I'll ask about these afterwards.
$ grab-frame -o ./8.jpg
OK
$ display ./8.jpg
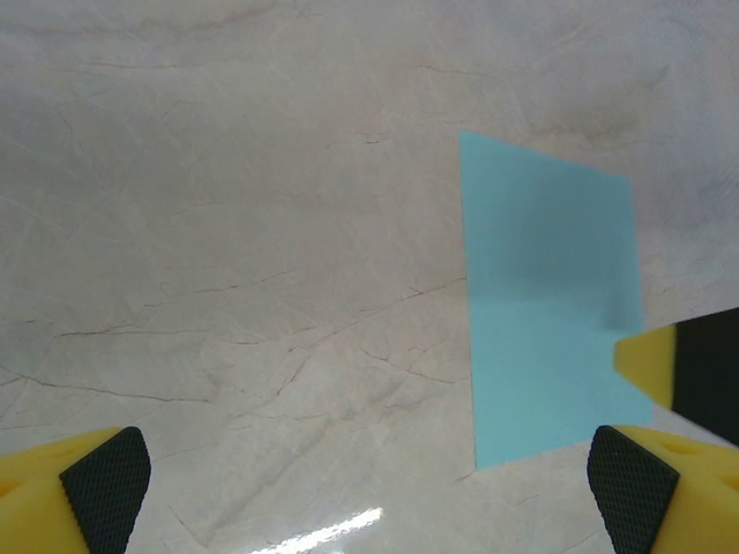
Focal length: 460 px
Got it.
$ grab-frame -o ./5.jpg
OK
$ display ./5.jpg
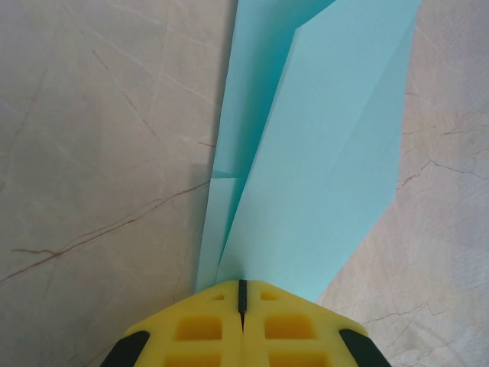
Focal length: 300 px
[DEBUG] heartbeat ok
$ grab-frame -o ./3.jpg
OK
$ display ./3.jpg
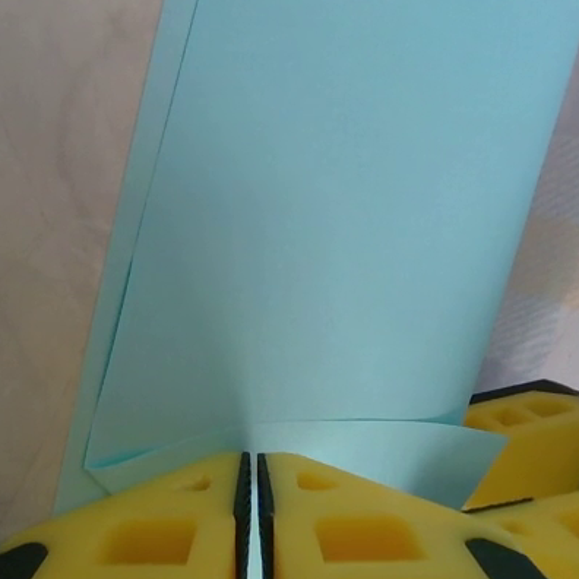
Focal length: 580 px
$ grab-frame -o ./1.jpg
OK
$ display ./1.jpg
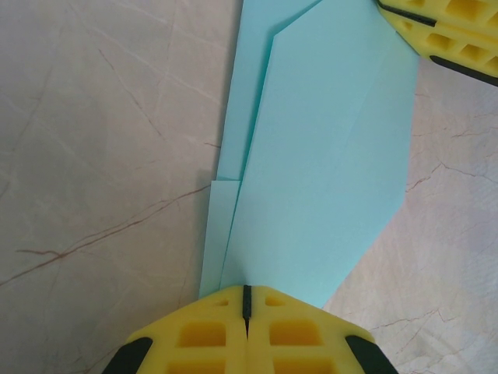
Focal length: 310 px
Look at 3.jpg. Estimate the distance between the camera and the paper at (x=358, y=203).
approx. 0.095 m

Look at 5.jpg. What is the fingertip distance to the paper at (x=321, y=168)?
approx. 0.052 m

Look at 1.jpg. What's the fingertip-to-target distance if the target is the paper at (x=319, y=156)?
approx. 0.053 m

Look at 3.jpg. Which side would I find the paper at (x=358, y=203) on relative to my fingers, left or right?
right

